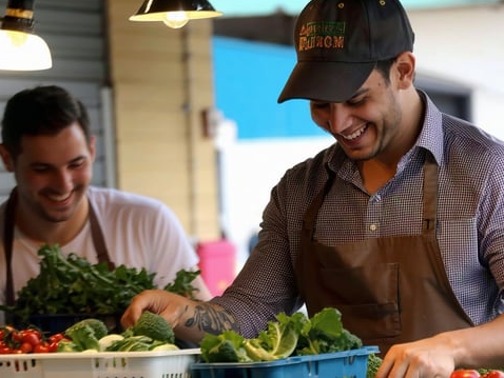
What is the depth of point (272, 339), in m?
2.977
